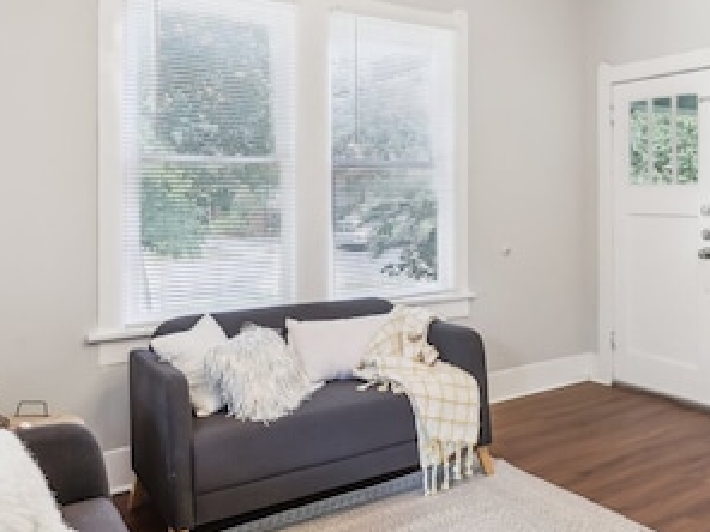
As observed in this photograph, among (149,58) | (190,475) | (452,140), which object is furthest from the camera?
(452,140)

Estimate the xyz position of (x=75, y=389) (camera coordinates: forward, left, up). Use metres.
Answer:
(3.43, 1.14, -0.50)

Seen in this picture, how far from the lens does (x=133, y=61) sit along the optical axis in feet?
11.0

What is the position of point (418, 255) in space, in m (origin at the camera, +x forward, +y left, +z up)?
(4.16, -0.39, 0.07)

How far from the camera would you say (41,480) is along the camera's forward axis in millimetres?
2009

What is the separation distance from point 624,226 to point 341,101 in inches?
79.7

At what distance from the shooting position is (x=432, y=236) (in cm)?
419

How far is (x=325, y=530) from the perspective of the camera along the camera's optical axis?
2.93 m

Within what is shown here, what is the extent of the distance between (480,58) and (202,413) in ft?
8.39

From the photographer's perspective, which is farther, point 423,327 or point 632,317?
point 632,317

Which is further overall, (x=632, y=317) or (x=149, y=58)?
(x=632, y=317)

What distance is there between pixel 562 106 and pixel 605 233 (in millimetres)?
912

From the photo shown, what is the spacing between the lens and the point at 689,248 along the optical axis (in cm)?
397

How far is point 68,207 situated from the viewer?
131 inches

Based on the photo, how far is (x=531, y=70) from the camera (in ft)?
14.3

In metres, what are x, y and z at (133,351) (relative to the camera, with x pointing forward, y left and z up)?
(3.41, 0.92, -0.35)

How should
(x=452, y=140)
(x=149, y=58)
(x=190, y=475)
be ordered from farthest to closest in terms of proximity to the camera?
(x=452, y=140) → (x=149, y=58) → (x=190, y=475)

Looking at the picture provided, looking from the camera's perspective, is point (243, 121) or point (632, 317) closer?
point (243, 121)

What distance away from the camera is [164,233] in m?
3.50

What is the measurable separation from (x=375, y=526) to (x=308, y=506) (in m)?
0.35

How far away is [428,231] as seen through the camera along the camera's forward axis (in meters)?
4.17

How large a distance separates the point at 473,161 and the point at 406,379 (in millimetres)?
1624

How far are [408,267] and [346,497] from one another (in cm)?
137
